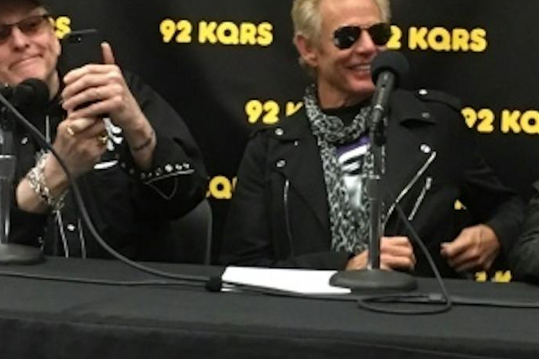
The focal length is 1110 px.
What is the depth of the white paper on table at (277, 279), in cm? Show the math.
Endpoints: (223, 283), (348, 289)
True span ≈ 22.3 cm
Span in the image = √((348 − 223)² + (289 − 283)²) = 125 px
Distance = focal length × true span / span in the image = 1110 × 22.3 / 125 = 198.0 cm
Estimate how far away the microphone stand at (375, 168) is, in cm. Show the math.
Endpoints: (374, 123), (408, 291)
True span ≈ 29.1 cm
Span in the image = √((408 − 374)² + (291 − 123)²) = 171 px
Distance = focal length × true span / span in the image = 1110 × 29.1 / 171 = 188.9 cm
